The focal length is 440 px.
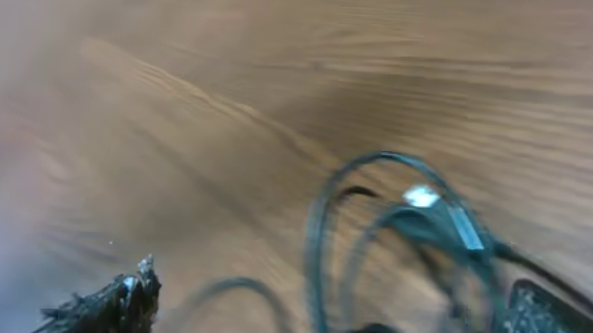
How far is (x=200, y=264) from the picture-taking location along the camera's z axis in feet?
1.034

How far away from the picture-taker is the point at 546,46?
28.1 cm

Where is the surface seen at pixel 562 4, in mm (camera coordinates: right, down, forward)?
(196, -119, 297)

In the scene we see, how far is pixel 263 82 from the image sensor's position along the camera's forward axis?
0.429 m

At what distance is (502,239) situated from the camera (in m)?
0.218

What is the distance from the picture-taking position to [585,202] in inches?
8.15

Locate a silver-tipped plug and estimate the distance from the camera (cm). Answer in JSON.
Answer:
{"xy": [440, 216], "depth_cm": 24.4}

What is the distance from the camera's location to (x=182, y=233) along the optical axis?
1.130 ft

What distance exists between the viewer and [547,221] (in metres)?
0.211

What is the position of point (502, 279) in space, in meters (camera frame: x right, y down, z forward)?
(0.100, 0.055, 0.206)

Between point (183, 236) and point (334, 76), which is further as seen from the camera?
point (334, 76)

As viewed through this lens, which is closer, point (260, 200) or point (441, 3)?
point (260, 200)

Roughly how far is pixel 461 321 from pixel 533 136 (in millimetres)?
116

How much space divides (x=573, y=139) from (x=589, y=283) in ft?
0.277

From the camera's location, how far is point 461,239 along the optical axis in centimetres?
22.9

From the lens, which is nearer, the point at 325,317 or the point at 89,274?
the point at 325,317

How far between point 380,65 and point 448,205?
0.155 meters

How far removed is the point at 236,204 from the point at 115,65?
1.454 feet
